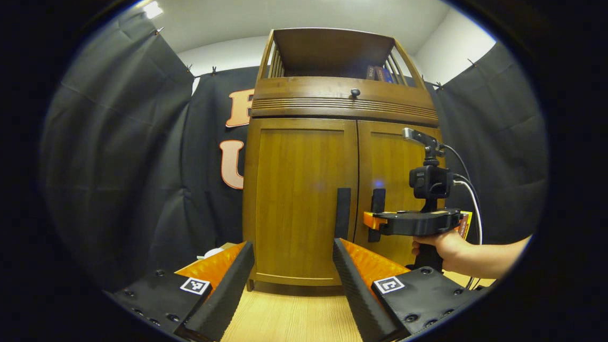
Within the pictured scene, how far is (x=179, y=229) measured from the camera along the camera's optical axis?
722 millimetres

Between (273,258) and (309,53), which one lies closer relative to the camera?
(273,258)

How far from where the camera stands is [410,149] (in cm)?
41.1

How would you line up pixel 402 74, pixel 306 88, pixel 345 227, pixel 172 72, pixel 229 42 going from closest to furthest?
pixel 345 227, pixel 306 88, pixel 402 74, pixel 172 72, pixel 229 42

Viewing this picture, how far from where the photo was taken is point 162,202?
663 millimetres

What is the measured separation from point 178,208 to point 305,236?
785 mm

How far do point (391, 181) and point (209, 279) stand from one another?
44.7 cm

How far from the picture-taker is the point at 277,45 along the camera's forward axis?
64.6cm

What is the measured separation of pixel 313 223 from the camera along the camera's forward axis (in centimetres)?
41.2

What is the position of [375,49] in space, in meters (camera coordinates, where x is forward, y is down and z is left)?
(0.586, -0.681, -0.375)

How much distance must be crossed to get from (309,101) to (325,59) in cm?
57.9

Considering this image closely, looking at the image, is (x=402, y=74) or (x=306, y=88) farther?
(x=402, y=74)

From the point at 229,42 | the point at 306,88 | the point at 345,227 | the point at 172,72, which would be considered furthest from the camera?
the point at 229,42

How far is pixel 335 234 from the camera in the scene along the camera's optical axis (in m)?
0.371

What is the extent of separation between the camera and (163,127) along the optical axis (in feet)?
2.229

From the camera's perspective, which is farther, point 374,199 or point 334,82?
point 334,82

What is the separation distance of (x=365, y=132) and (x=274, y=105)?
10.30 inches

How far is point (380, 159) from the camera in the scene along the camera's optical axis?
0.414 m

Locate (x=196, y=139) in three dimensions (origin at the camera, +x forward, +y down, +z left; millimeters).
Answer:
(880, -218, 659)

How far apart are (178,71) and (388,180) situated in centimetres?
131.8

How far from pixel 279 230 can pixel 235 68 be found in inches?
49.95

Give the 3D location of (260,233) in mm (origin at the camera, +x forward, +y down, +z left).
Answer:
(415, 188, 112)

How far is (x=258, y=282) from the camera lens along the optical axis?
1.550 feet
